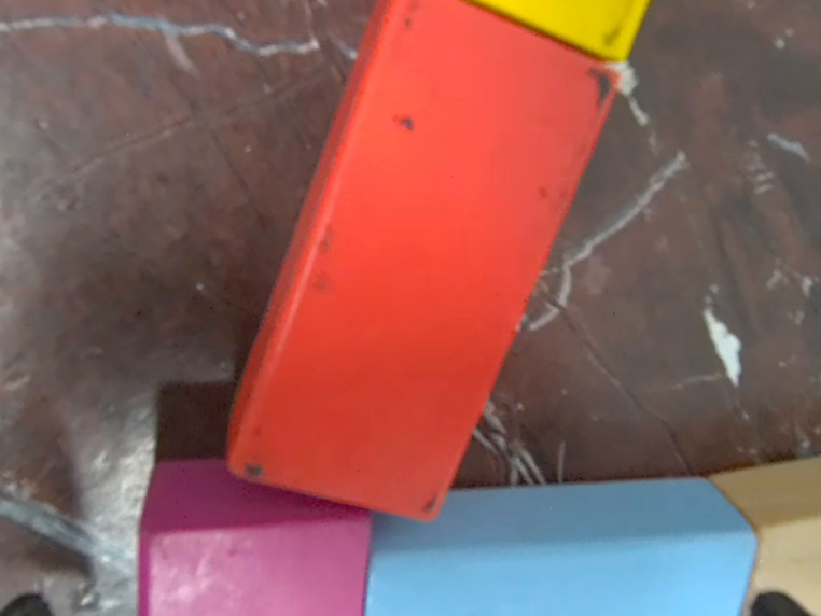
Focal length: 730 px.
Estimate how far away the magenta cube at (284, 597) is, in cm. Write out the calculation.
True span ≈ 2.9 cm
Endpoints: (140, 596), (364, 598)
Span in the image = √((364 - 140)² + (598 - 596)²) = 224 px
Distance from the camera = focal length × true span / span in the image = 730 × 2.9 / 224 = 9.5 cm
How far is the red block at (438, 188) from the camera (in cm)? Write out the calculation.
True span ≈ 6.0 cm
Endpoints: (314, 493), (507, 19)
Span in the image = √((507 - 314)² + (493 - 19)²) = 512 px
Distance from the camera = focal length × true span / span in the image = 730 × 6.0 / 512 = 8.6 cm
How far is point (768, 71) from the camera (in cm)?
10.8
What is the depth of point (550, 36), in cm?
8.5
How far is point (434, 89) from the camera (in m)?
0.08
